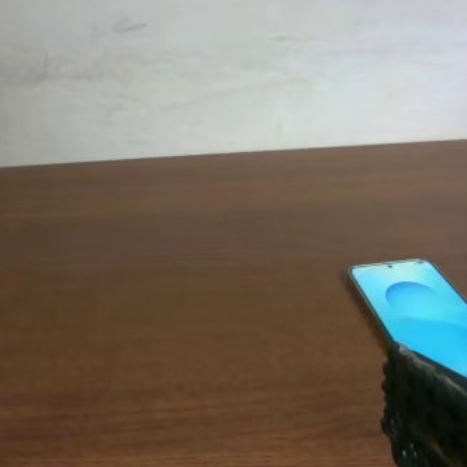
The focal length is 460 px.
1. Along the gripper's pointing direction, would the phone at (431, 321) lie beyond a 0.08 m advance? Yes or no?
Yes.
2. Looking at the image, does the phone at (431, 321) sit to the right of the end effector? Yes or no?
Yes.
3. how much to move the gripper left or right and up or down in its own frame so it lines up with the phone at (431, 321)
0.185 m to the right, 0.140 m down.
